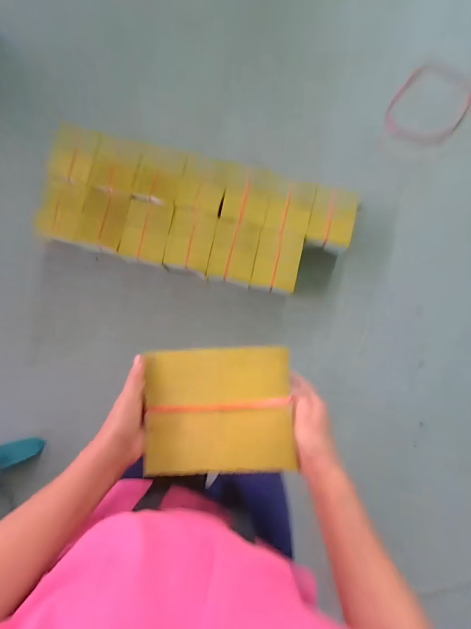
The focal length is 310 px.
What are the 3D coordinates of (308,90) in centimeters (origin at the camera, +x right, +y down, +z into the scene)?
(29.2, -90.2, 123.3)

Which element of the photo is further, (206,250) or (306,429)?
(206,250)

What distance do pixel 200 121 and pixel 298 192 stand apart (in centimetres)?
53.6

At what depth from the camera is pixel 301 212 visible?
1084mm

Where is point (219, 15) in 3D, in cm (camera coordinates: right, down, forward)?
(-5.6, -106.1, 109.0)

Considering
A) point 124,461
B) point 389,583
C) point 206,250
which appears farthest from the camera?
point 206,250

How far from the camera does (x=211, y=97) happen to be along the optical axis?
1.22m

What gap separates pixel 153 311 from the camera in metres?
1.18

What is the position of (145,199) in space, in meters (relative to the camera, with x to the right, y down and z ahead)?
(-0.318, -0.406, 1.088)

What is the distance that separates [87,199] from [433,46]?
1.84 metres

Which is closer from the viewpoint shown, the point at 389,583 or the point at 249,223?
the point at 389,583

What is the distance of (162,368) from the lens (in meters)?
0.44

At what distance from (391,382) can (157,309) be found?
3.095 ft

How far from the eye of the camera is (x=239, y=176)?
107.1cm

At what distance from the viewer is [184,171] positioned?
108.3cm

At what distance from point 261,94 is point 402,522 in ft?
5.58

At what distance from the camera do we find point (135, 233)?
42.82 inches

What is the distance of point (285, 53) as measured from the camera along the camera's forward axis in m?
1.18

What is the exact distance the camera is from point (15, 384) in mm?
1763

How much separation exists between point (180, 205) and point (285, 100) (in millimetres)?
652

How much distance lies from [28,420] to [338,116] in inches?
88.34

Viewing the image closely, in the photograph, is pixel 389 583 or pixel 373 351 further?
pixel 373 351

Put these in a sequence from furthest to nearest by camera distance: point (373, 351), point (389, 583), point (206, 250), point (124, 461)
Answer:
point (373, 351) → point (206, 250) → point (124, 461) → point (389, 583)
